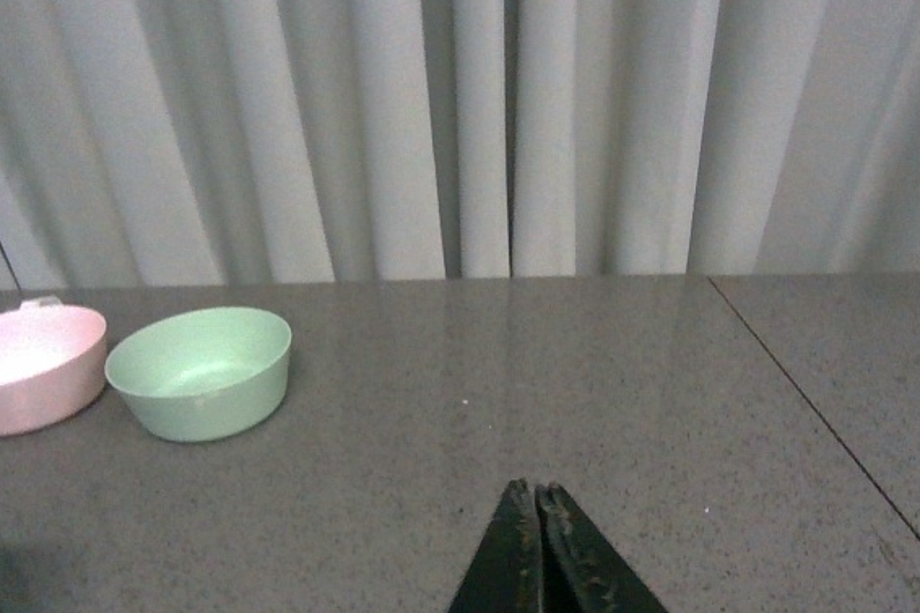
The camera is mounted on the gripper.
- Would the pink bowl at pixel (18, 395) have to move rightward in the picture to reach its centre?
- yes
- If a pan meant to centre the pink bowl at pixel (18, 395) went the right way but far too far, which edge of the view would the pink bowl at pixel (18, 395) drift toward, right or left?
- right
